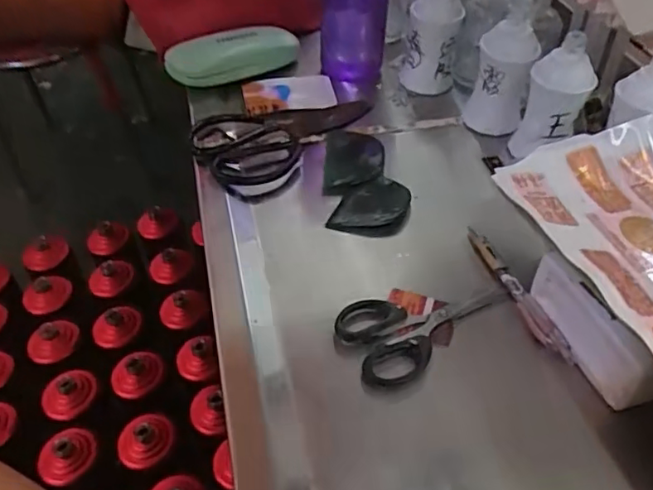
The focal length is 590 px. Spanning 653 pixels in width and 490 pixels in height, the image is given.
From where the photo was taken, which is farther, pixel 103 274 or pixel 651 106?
pixel 103 274

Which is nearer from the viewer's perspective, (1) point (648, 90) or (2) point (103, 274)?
(1) point (648, 90)

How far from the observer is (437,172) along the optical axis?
23.70 inches

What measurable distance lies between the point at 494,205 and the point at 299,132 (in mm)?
202

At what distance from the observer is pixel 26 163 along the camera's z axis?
1.451 m

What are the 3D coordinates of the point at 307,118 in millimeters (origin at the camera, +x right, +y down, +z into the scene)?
(-20, -128, 604)

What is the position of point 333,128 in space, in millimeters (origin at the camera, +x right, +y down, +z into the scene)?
(7, -117, 596)

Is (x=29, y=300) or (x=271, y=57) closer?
(x=271, y=57)

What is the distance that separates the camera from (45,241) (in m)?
1.046

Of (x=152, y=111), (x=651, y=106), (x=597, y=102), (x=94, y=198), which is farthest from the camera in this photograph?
(x=152, y=111)

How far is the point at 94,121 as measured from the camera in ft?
4.225

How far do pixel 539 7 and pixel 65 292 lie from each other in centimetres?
81.9

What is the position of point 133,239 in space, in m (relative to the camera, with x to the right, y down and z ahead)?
(-0.348, -0.010, 1.072)

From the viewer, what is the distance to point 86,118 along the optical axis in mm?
1306

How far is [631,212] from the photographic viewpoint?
1.473ft

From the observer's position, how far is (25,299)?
96.6cm

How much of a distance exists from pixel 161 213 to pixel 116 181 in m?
0.300

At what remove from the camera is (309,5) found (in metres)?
0.653

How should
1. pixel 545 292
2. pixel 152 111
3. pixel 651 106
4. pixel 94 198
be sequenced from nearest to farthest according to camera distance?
1. pixel 545 292
2. pixel 651 106
3. pixel 94 198
4. pixel 152 111

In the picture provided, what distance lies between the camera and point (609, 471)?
364mm

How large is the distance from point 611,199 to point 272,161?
289 mm

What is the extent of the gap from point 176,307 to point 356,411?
2.009 feet

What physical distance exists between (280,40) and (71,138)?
34.54 inches
